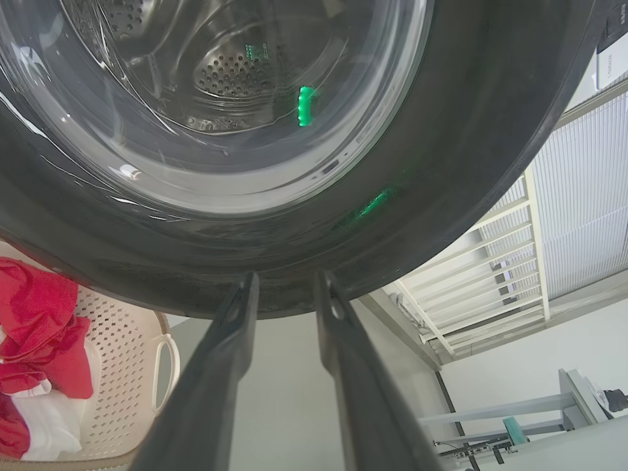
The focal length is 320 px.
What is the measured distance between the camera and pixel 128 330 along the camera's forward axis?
463mm

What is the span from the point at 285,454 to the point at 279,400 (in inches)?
4.95

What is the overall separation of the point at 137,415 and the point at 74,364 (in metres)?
0.113

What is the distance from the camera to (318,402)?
100.0cm

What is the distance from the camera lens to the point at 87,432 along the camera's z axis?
40.1cm

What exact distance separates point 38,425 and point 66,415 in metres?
0.055

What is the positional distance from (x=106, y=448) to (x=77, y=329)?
0.161 meters

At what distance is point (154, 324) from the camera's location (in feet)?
1.512

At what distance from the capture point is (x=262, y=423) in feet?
2.473

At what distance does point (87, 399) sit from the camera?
432 mm

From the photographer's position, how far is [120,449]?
37.0 cm

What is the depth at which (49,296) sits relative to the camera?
331mm

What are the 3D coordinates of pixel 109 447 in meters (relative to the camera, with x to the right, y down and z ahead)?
(-0.257, 0.269, 0.377)

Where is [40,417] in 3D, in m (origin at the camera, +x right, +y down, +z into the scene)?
(-0.313, 0.211, 0.331)

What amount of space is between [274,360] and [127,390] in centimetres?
52.1

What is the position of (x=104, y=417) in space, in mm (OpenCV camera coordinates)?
(-291, 255, 416)

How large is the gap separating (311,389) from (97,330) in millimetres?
719

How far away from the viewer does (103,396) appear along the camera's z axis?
0.439 m
